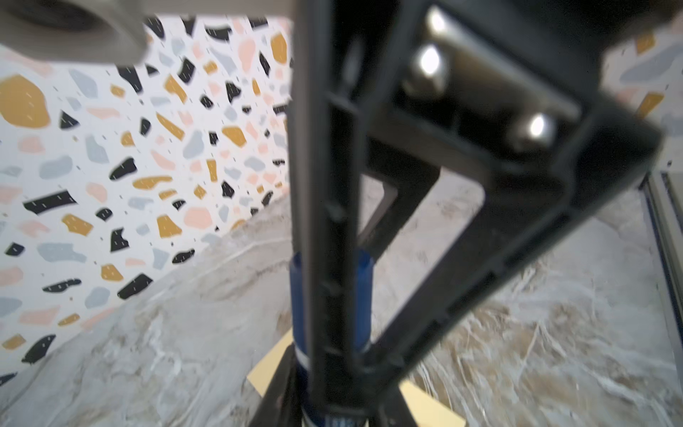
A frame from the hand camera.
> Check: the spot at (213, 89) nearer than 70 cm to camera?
Yep.
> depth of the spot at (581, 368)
Around 23.7 cm.
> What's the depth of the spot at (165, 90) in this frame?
Around 47.2 cm.
